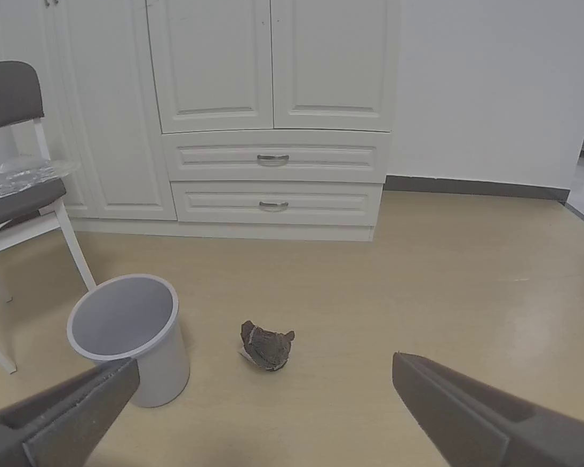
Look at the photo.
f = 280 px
> Depth reading at the spot at pixel column 182, row 432?
Around 19.1 inches.
> For this image, determine the depth of the spot at pixel column 478, row 6.
Around 40.0 inches.
> Find the distance between the spot at pixel column 224, row 97 and the camera.
Around 32.3 inches.
> Need depth of the spot at pixel column 271, row 151 from the camera.
Around 35.9 inches.
> Find how much deeper the spot at pixel column 292, row 79 is than the spot at pixel column 60, row 374 in this image.
Around 10.2 inches.
> Any idea how far the spot at pixel column 60, row 374 is from the spot at pixel column 224, row 97?
Around 37.6 inches.
> what depth is the spot at pixel column 183, row 202 at
Around 40.6 inches.
> If you measured straight from the spot at pixel column 292, row 79 to the spot at pixel column 271, row 151 with a ruler, what would you get?
Around 9.6 inches.
